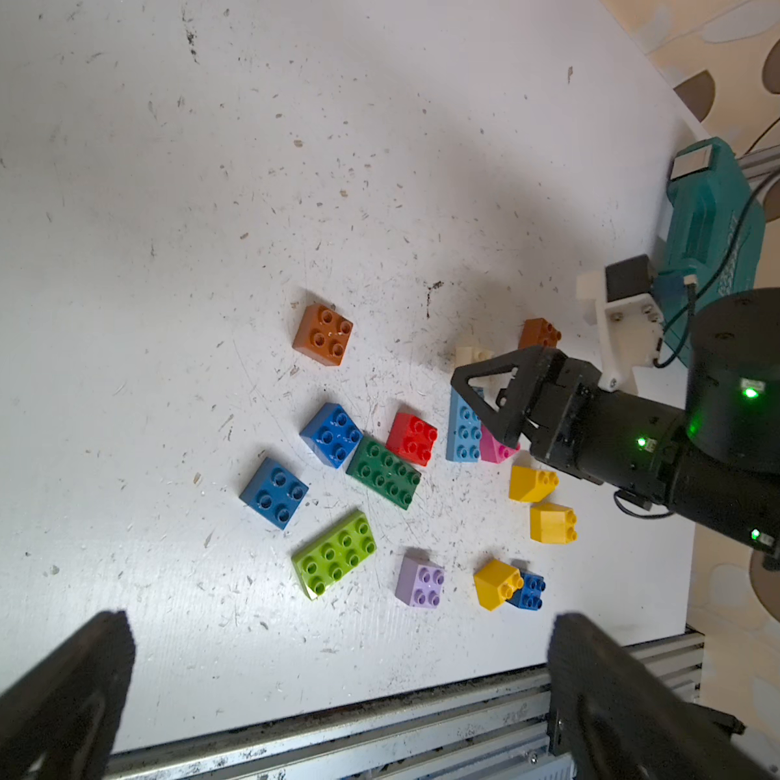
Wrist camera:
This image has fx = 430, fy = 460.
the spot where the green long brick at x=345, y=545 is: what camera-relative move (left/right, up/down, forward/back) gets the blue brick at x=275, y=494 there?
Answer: Right 4.6 cm / down 4.4 cm / forward 3.5 cm
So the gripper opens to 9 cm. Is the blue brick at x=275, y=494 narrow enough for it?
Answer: Yes
